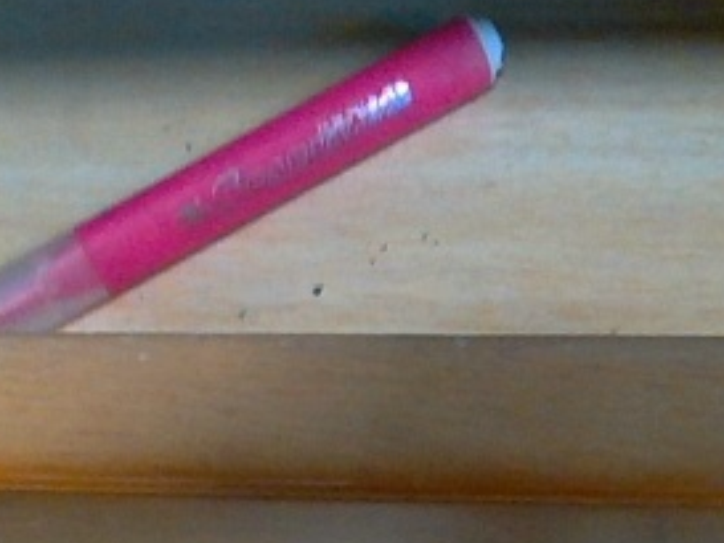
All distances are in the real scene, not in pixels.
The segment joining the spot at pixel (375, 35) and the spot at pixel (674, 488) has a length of 17 centimeters.
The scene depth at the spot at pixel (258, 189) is 20 centimeters.
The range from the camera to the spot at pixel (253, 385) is 8 centimeters.
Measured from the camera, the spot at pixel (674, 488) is 8 centimeters away.
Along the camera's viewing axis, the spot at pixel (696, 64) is 23 centimeters out.
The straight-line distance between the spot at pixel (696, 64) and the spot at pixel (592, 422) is 17 centimeters.
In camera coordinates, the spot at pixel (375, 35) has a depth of 24 centimeters.
